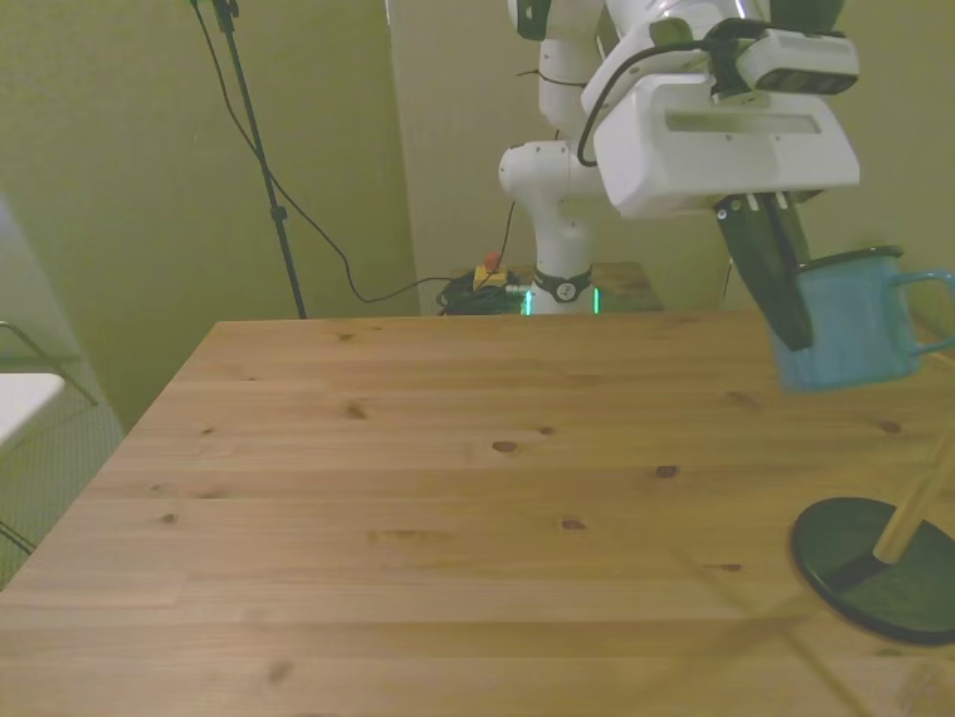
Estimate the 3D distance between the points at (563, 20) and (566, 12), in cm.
1.0
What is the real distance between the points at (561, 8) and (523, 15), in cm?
5.2
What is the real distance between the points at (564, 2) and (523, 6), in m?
0.055
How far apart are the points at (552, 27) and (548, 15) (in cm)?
2.0
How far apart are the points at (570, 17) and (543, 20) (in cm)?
3.6
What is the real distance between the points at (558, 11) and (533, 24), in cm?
3.7
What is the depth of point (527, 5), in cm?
77.6
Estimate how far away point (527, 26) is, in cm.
80.0
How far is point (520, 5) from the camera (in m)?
0.782
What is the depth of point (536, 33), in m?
0.812
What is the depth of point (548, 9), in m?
0.779
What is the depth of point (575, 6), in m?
0.775
